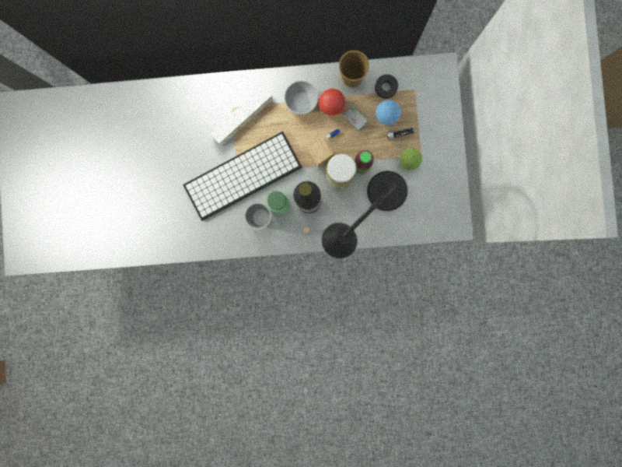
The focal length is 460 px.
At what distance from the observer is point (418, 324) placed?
7.623 feet

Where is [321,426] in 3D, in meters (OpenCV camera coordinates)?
(0.053, 0.969, 2.320)

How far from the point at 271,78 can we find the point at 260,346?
1.388 meters

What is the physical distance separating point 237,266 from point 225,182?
980 millimetres

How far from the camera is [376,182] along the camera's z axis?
56.18 inches

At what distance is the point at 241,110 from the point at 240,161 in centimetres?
15.7

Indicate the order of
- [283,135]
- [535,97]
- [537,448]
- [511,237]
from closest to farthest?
[535,97] → [511,237] → [283,135] → [537,448]

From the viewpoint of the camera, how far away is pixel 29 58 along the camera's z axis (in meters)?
2.427

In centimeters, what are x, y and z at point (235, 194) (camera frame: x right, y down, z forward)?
(-23.6, -12.2, 143.7)

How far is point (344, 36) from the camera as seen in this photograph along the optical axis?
73.91 inches

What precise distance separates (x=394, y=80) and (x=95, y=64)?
1.317m

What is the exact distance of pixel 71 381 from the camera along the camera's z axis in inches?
93.07

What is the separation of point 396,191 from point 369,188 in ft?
0.277

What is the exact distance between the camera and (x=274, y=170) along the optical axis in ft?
4.721

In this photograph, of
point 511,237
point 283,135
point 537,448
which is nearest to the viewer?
point 511,237

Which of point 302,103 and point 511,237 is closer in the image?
point 511,237

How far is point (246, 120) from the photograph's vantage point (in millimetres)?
1441

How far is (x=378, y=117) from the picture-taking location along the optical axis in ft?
4.600

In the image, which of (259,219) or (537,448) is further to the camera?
(537,448)

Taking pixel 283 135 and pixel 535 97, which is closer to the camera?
pixel 535 97

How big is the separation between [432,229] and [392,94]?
436mm

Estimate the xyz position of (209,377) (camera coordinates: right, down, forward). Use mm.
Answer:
(-516, 734, 2345)

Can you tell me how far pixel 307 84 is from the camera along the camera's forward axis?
1428 millimetres
